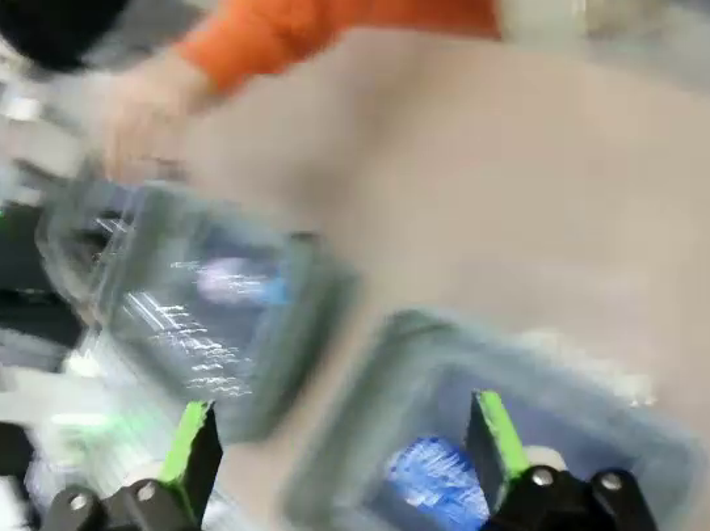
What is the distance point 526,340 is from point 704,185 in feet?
0.740

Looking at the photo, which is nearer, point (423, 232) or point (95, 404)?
point (423, 232)

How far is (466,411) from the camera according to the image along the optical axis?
39.6cm

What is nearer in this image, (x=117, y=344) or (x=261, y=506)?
(x=261, y=506)

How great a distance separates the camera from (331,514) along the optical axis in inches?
16.04

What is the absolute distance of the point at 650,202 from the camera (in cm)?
37.3

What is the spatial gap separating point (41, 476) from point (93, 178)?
0.740 m

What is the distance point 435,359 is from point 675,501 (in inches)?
9.65

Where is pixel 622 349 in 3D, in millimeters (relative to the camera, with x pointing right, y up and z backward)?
(228, -70, -353)

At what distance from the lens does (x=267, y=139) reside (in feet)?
2.143

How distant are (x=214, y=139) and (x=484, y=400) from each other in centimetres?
68.7

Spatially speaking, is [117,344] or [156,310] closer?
[117,344]

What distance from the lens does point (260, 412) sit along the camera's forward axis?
17.36 inches

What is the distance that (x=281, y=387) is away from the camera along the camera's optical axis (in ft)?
1.479

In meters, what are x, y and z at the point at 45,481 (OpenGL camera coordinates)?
(-0.729, -0.514, -0.865)

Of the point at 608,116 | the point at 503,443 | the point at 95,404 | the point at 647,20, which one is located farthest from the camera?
the point at 647,20

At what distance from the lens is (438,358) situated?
0.419m

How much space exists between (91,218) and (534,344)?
811 mm

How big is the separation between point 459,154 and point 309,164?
7.92 inches

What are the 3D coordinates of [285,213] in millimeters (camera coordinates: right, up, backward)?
(-87, 66, -587)

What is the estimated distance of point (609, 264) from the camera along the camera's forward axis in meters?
0.380

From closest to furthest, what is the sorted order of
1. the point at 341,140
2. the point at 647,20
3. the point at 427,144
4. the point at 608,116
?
the point at 608,116 → the point at 427,144 → the point at 341,140 → the point at 647,20

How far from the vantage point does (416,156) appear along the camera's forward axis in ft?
1.691
